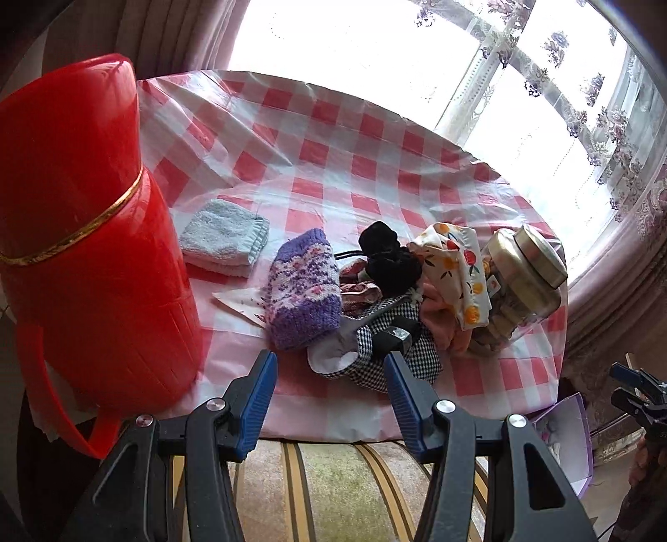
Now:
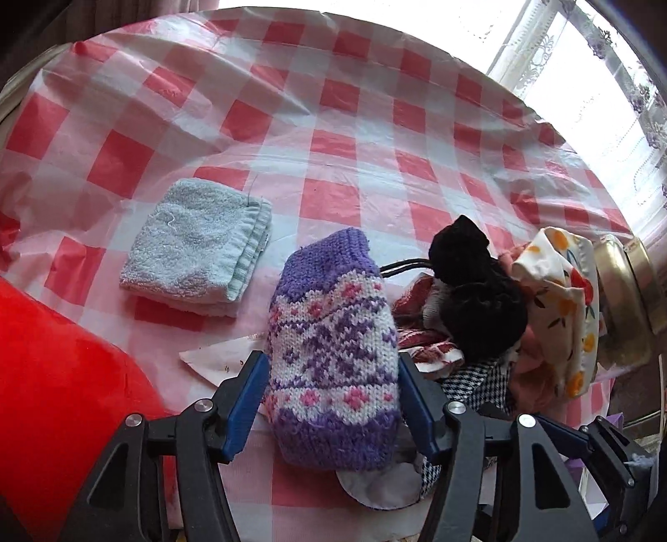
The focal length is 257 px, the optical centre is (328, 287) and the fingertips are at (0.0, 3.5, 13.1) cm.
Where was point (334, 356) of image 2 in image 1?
[306, 278]
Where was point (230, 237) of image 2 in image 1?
[247, 233]
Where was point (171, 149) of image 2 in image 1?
[200, 179]
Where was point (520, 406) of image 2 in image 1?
[436, 337]
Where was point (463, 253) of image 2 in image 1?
[377, 239]
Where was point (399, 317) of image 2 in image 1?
[343, 277]
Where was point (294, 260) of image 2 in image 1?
[284, 246]
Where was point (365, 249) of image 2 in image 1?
[323, 236]
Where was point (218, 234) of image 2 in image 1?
[240, 231]
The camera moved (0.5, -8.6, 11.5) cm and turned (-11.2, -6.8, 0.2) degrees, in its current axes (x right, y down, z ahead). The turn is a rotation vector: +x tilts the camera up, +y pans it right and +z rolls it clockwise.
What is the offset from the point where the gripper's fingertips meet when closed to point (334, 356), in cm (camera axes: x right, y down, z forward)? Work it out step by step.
Same point in image 1: (306, 278)
Lens distortion: small
Corrected for the turn = (306, 278) rotated by (11.2, 6.8, -0.2) degrees = (336, 227)
Parallax in y = 227 - 356 = -129 px
Pixels from centre = 227 - 287 = -60 px
Depth = (focal length * move down - pixels from centre * move ahead) / parallax = (257 * (-8.6) - (-60) * 11.5) / (-129) = (-2210.2 - (-690)) / (-129) = -1520.2 / (-129) = 11.8 cm
Right of the camera = (x - centre x) * depth / focal length = (334 - 328) * 11.8 / 257 = 0.3 cm
Down from the camera = (y - centre y) * depth / focal length = (356 - 287) * 11.8 / 257 = 3.2 cm
From the fingertips = (right, down, depth) - fingertips = (0.3, 3.2, 11.8) - (0.0, 3.5, 13.1) = (0.3, -0.3, -1.3) cm
Would closing now pinch that exact spot? yes
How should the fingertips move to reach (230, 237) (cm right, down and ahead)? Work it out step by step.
Same point in image 1: (247, 233)
Lens distortion: small
Corrected for the turn = (247, 233) rotated by (11.2, 6.8, -0.2) degrees = (275, 180)
Parallax in y = 180 - 237 = -57 px
Pixels from centre = 180 - 287 = -107 px
Depth = (focal length * move down - pixels from centre * move ahead) / parallax = (257 * (-8.6) - (-107) * 11.5) / (-57) = (-2210.2 - (-1230.5)) / (-57) = -979.7 / (-57) = 17.2 cm
Right of the camera ~ -7.0 cm
Down from the camera ~ -3.6 cm
From the fingertips = (right, down, depth) - fingertips = (-7.0, -3.6, 17.2) - (0.0, 3.5, 13.1) = (-7.0, -7.1, 4.1) cm
Would closing now pinch that exact spot? no
